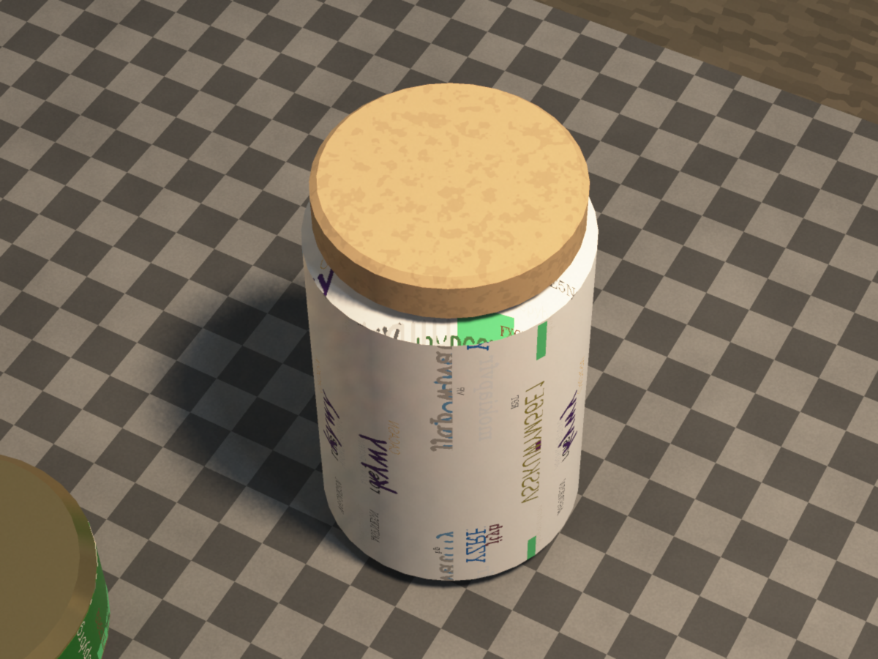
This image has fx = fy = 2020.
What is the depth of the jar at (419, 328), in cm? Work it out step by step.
Actual size ~ 7.3 cm
Endpoints: (309, 320), (589, 342)
Size in the image = sqrt((589 - 309)**2 + (342 - 320)**2) = 281 px
Depth = focal length * actual size / size in the image = 2020 * 7.3 / 281 = 52.5 cm
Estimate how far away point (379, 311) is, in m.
0.495
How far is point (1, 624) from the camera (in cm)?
53.5
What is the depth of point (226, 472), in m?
0.607
